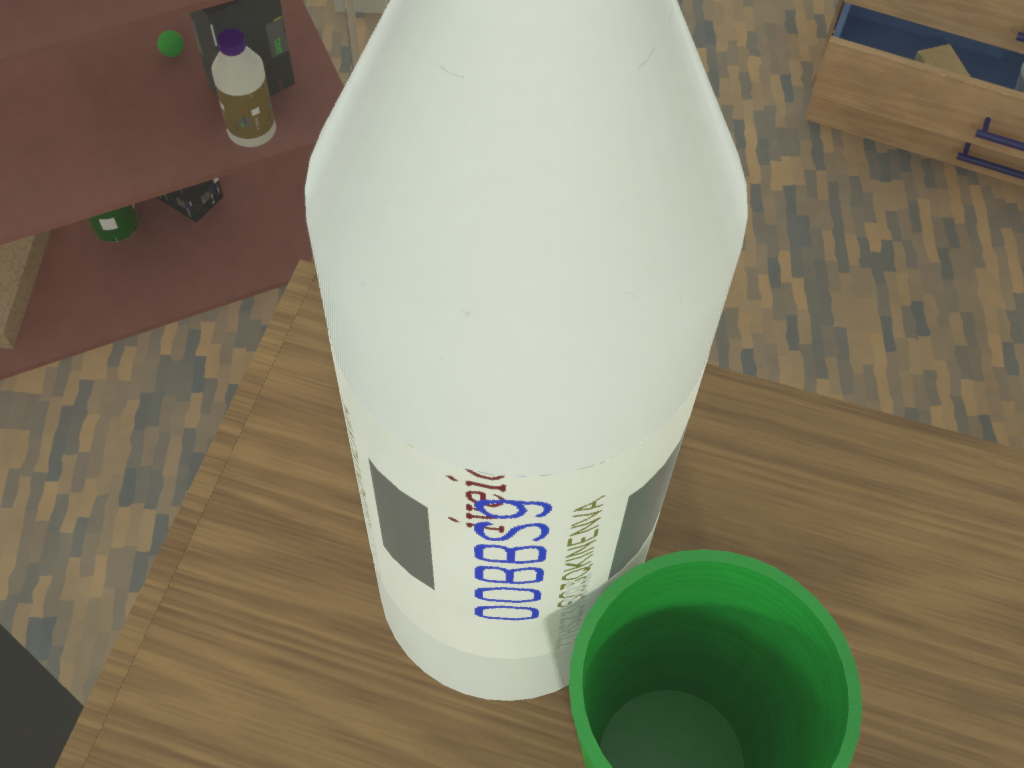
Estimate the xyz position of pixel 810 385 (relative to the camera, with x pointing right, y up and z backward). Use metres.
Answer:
(0.404, -0.002, -1.713)

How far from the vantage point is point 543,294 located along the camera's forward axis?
18.9cm

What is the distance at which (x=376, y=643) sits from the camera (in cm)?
36.8

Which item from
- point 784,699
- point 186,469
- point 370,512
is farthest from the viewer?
point 186,469

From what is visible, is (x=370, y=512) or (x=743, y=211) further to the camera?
(x=370, y=512)

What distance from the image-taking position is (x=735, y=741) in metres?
0.35

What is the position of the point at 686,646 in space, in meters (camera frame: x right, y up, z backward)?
(0.046, -0.070, -0.336)

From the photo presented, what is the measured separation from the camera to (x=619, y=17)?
167 mm

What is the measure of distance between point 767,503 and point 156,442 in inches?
53.85

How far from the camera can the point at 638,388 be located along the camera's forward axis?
0.21 metres

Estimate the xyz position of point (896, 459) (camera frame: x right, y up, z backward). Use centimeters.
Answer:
(12.2, -2.4, -40.2)

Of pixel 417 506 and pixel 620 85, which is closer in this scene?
pixel 620 85

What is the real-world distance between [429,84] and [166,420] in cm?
155.6

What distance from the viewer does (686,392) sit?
23.5cm

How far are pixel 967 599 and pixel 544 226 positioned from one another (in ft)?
0.83

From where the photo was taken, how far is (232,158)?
153.7 cm

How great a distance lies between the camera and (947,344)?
1.75 m

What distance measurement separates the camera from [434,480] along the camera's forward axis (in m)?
0.24

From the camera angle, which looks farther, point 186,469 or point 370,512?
point 186,469

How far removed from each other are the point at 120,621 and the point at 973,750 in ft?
4.37

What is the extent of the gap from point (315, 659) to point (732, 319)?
145.3cm

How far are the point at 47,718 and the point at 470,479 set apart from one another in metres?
1.07

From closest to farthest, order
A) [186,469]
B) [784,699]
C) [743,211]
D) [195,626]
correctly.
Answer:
[743,211]
[784,699]
[195,626]
[186,469]
